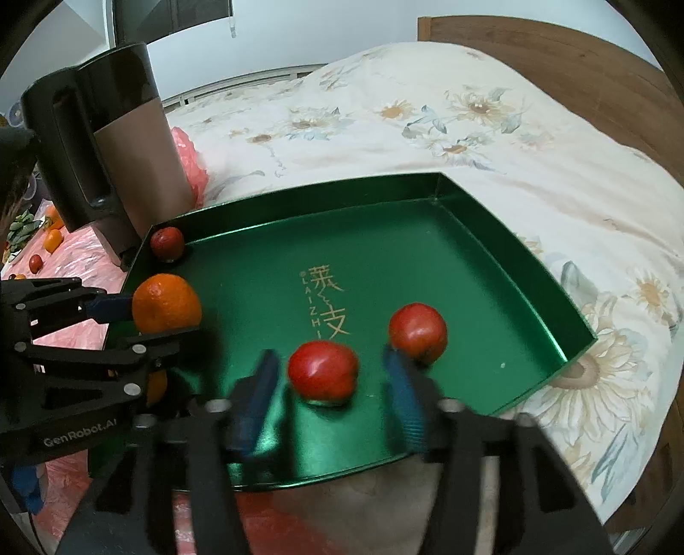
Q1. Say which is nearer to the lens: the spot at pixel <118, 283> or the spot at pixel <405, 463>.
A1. The spot at pixel <405, 463>.

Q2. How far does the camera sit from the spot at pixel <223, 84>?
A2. 132.6 cm.

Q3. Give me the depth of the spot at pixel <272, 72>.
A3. 136.5 cm.

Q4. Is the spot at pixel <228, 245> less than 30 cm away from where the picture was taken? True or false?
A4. True.

